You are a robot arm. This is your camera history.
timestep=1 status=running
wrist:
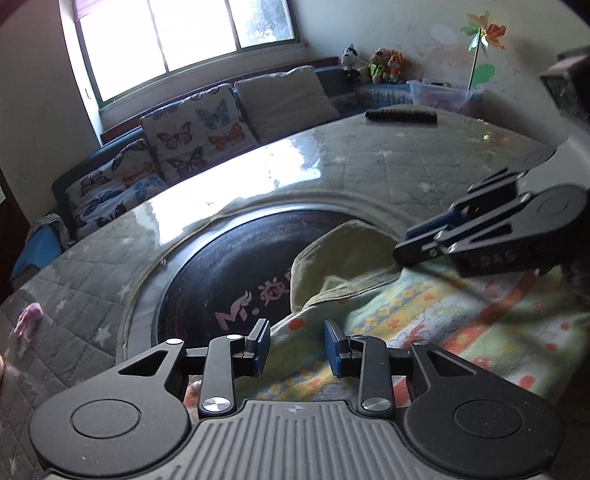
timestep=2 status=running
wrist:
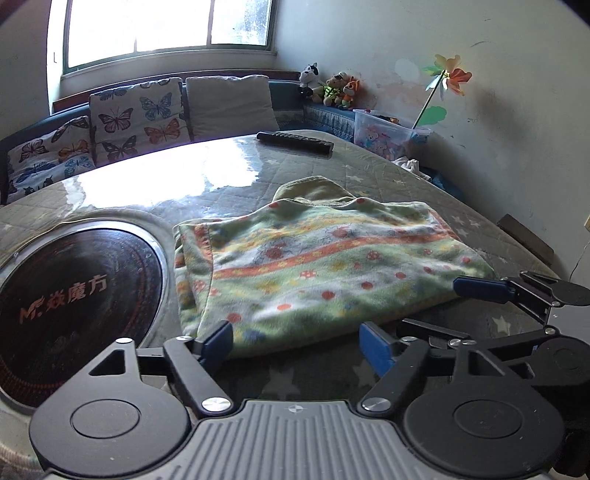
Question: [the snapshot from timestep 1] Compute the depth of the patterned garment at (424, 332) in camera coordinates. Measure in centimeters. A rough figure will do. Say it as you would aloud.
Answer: fourteen centimetres

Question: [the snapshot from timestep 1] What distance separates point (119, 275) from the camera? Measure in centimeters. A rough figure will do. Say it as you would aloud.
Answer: twenty-eight centimetres

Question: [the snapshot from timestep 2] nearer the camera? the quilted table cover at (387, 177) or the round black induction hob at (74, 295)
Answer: the round black induction hob

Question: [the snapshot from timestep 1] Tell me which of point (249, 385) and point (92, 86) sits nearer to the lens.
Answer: point (249, 385)

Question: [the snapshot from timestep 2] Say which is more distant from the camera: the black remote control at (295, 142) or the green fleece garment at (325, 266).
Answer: the black remote control

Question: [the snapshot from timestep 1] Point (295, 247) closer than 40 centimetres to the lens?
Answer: yes

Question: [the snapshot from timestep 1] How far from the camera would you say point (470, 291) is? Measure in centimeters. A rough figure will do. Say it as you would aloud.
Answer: sixteen centimetres

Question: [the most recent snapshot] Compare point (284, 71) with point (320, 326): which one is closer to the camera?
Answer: point (320, 326)

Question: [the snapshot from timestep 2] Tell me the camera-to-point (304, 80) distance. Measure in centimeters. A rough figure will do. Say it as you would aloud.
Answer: one hundred eighty-nine centimetres

